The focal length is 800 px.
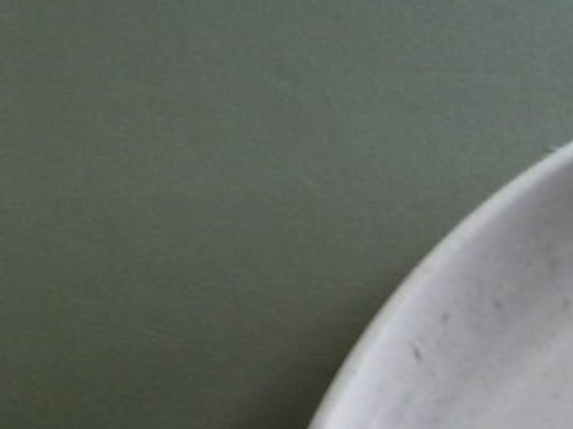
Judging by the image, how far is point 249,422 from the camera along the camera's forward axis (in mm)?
167

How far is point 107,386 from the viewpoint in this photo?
163 mm

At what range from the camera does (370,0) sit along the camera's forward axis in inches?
7.05

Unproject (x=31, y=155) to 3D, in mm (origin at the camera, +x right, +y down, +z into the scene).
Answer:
(-53, -12, 164)

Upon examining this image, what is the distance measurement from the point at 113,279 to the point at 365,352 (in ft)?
0.178

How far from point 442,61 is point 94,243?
0.086 meters

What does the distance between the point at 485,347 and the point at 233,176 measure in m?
0.061

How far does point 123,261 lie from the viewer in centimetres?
16.5

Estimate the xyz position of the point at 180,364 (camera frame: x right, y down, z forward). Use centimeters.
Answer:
(-2.2, 3.1, 16.6)

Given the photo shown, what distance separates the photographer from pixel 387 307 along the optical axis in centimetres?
14.9

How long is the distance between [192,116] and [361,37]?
0.135ft

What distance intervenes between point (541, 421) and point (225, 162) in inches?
3.26

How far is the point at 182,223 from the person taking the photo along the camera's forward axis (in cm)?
16.8

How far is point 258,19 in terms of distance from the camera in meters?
0.174

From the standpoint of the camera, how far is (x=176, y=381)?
165 millimetres

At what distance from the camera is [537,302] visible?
0.162 metres

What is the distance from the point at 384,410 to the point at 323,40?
79 millimetres

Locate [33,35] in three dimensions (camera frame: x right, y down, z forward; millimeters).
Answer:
(-53, -38, 166)
